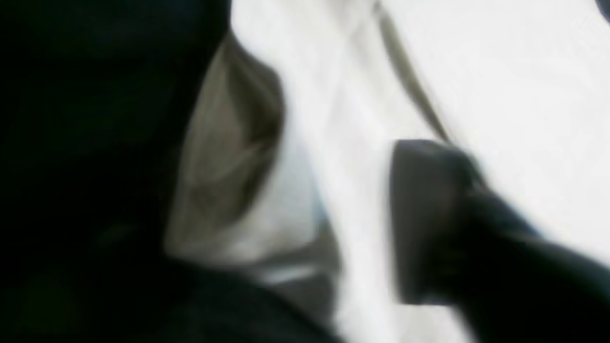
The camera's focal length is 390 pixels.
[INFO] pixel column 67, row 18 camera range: 0.10 metres
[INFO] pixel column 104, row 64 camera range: 0.11 metres
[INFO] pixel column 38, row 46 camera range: 0.10 metres
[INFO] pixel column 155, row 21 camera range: 0.11 metres
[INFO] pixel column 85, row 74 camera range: 0.10 metres
